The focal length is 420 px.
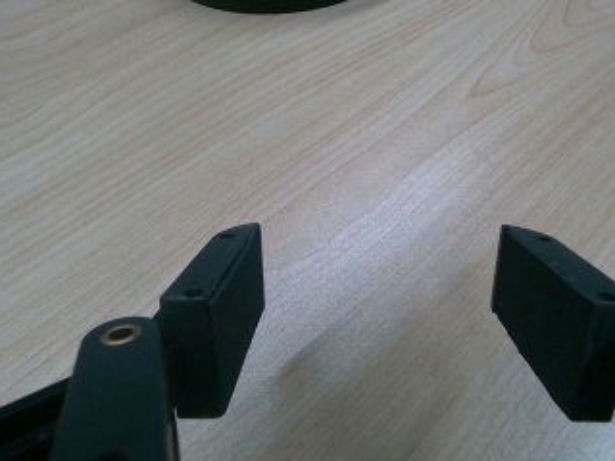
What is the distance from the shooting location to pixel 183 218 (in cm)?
15.1

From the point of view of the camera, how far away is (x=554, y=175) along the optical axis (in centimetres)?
14.7

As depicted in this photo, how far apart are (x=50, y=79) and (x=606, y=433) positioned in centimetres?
25.2

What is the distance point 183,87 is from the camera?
19.2 centimetres

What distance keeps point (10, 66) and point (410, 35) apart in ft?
0.636

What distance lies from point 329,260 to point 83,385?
8.8 cm

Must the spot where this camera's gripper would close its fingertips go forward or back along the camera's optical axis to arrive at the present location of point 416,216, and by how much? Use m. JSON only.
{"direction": "forward", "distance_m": 0.031}

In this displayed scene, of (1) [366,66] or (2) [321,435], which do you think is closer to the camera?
(2) [321,435]

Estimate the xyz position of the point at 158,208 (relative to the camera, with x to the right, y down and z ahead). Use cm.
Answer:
(-5.3, -0.8, 15.5)

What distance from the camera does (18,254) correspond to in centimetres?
14.9

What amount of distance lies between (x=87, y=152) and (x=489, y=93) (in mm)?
168

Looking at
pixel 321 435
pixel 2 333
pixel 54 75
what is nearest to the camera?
pixel 321 435

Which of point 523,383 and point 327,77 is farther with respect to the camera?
point 327,77

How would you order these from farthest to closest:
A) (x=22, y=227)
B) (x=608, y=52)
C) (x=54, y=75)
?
(x=54, y=75) → (x=608, y=52) → (x=22, y=227)

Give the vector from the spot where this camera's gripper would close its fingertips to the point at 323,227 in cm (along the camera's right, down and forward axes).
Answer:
(-1.3, -0.9, 3.1)

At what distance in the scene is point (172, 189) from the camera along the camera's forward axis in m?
0.159

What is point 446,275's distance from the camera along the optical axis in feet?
0.424

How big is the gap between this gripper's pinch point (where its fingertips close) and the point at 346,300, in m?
0.022

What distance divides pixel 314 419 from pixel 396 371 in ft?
0.085

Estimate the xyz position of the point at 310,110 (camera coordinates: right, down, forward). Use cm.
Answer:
(0.2, -5.1, 17.7)

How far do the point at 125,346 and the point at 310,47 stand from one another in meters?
0.176

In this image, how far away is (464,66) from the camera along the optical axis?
18.6cm

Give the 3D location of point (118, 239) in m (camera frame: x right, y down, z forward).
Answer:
(-0.065, 0.003, 0.149)

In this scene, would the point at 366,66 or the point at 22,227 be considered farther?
the point at 366,66

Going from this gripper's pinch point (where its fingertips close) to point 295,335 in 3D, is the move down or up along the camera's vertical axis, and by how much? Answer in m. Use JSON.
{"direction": "down", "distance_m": 0.023}

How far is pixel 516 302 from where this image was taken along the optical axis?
87 mm

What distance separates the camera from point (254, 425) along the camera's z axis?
0.364 ft
